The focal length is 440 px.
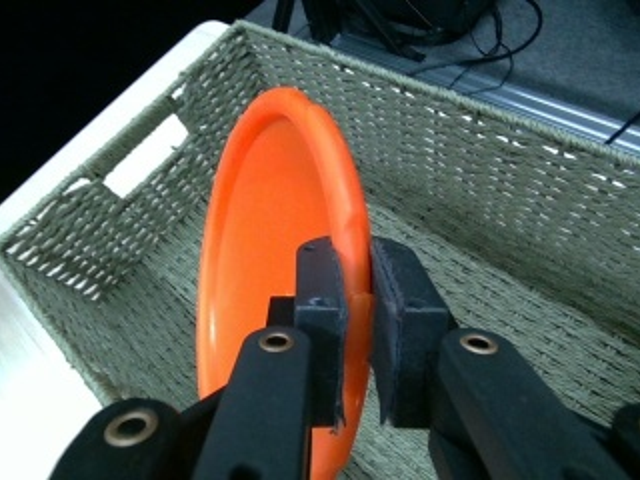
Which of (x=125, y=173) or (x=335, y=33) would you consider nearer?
(x=125, y=173)

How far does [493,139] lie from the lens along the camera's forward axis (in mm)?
260

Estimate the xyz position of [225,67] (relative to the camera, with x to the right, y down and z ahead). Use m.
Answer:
(-0.080, -0.145, 0.362)

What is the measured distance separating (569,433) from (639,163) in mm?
212

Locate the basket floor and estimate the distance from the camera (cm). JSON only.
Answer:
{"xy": [525, 331], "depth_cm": 29.5}

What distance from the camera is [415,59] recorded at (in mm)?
1446

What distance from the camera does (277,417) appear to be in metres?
0.06

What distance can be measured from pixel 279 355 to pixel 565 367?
27.4cm

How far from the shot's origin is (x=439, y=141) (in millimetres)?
295

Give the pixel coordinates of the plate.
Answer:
(271, 261)

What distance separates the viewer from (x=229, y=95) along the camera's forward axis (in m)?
0.38

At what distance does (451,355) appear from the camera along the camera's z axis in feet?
0.22

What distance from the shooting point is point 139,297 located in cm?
38.1

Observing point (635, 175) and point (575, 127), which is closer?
point (635, 175)

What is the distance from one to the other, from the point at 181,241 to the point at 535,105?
4.063ft

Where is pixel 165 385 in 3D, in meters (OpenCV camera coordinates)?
(-0.121, 0.113, 0.336)

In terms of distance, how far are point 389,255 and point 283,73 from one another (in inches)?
12.21

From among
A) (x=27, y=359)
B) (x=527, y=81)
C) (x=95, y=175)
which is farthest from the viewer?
(x=527, y=81)

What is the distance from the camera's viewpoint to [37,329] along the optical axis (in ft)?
1.32
